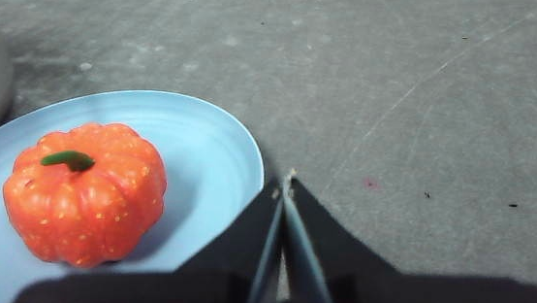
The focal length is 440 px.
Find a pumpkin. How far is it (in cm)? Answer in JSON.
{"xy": [83, 192], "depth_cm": 21.7}
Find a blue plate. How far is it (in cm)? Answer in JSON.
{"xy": [210, 153], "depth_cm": 31.2}
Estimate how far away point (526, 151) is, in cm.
32.0
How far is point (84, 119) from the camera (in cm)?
33.0
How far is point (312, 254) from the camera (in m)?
0.08
